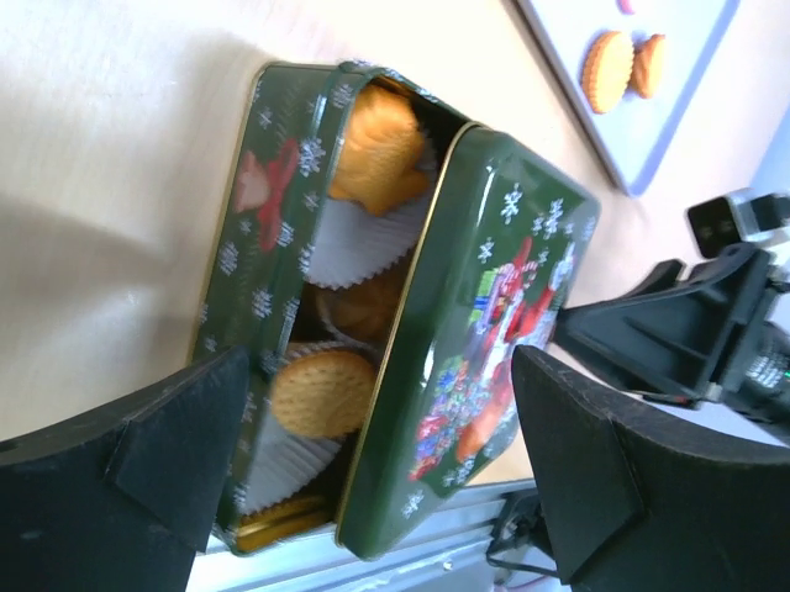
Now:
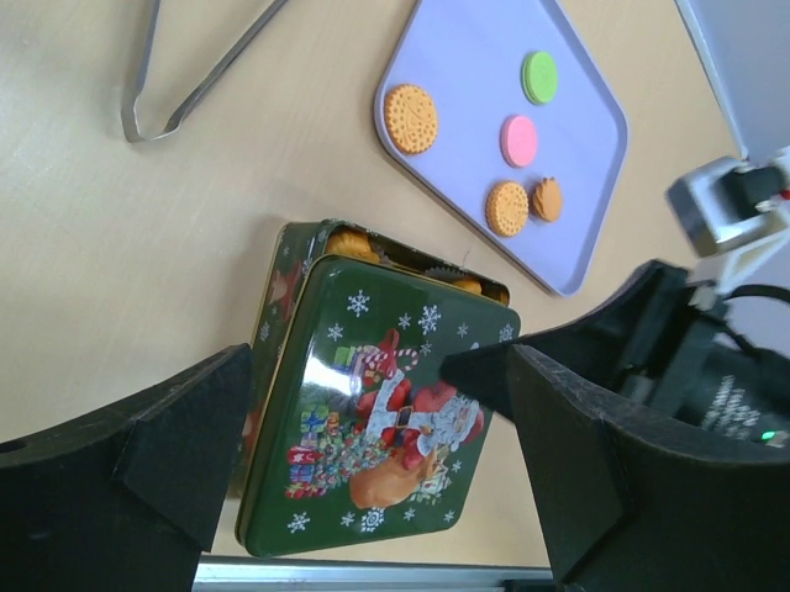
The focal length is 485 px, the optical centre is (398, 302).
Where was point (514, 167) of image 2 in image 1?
[625, 12]
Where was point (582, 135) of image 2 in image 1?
out of view
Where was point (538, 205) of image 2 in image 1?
[641, 73]
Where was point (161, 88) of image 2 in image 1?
out of view
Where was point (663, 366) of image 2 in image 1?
moved
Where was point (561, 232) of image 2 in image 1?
[645, 117]
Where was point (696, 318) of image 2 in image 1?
moved
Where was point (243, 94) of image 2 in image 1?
out of view
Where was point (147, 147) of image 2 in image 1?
out of view
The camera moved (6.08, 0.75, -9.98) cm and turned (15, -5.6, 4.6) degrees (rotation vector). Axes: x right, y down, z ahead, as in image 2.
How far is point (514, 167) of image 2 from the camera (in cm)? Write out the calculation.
In image 1: (625, 12)
Lens distortion: small
With the camera's turn undone = (625, 12) rotated by (-15, 5.6, -4.6) degrees = (637, 138)
Shift in x = 637 - 514 = 123 px
Pixels from centre = 637 - 398 = 239 px
Depth = (focal length · move right - pixels from centre · move ahead) / shift = (485 · 6.08 - 239 · (-9.98)) / 123 = (2948.8 - (-2385.22)) / 123 = 5334.02 / 123 = 43.4 cm
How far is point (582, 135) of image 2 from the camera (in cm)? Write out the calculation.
In image 1: out of view, so can't triangulate
Depth by eye ≈ 49.0 cm
